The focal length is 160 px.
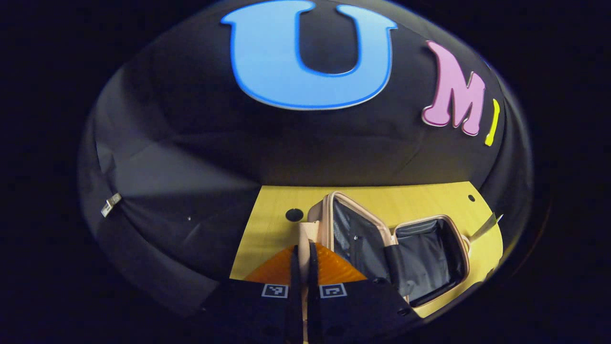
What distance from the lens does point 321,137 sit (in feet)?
1.050

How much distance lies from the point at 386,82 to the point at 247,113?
276mm

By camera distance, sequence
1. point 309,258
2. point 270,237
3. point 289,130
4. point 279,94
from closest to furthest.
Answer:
point 309,258, point 279,94, point 289,130, point 270,237

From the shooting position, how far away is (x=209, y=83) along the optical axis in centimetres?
19.0

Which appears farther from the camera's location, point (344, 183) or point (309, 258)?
point (344, 183)

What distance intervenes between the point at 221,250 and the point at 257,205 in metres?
0.211

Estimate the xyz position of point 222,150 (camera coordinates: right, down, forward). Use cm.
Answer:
(-20.6, -7.0, 34.1)

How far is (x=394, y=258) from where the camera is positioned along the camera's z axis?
248 mm

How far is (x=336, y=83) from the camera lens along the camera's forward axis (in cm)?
21.6

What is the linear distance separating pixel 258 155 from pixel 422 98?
424 mm

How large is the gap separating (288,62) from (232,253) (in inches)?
20.95

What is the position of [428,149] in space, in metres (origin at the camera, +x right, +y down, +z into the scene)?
(0.362, -0.083, 0.335)

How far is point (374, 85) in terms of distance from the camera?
0.700 ft

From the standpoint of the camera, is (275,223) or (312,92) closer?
(312,92)

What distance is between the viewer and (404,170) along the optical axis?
413 mm

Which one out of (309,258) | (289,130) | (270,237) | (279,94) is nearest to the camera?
(309,258)

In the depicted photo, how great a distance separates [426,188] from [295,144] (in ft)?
1.914

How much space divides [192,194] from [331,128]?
1.331 ft

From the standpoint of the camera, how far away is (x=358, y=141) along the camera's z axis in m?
0.325

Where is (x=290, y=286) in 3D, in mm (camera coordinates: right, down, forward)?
(-8, 72, 65)

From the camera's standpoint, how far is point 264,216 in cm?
45.7

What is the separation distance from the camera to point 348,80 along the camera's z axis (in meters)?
0.210

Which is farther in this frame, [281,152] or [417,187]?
[417,187]
